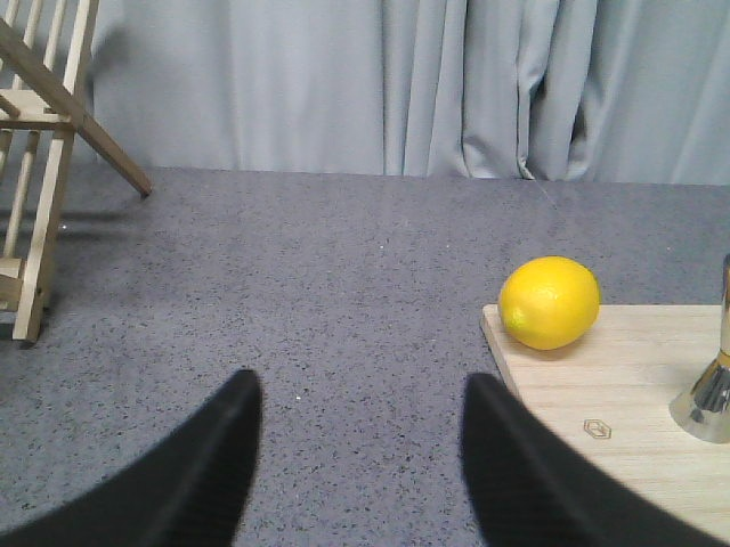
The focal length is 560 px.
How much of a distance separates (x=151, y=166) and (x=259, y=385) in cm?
69.5

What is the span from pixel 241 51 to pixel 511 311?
0.47 meters

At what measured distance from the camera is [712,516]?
1.018 feet

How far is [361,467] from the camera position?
0.35m

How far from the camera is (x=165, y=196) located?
0.67 meters

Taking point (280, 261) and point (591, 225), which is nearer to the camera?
point (280, 261)

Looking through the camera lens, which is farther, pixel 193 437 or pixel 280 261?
pixel 280 261

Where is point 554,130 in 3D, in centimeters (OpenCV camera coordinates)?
(24.6, -15.7, 73.6)

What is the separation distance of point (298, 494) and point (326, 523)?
0.99 inches

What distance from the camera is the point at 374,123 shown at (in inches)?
28.83

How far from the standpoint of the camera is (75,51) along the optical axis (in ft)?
1.62

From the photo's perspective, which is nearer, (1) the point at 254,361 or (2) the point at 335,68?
(1) the point at 254,361

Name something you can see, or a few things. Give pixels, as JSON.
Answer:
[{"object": "wooden rack", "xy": [40, 161]}]

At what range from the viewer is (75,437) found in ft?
1.18

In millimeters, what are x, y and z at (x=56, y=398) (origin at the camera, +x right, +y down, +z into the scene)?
(-210, 100, 385)

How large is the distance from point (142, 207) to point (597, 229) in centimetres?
52.2

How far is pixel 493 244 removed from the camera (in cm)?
61.0

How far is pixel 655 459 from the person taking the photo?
1.130 ft
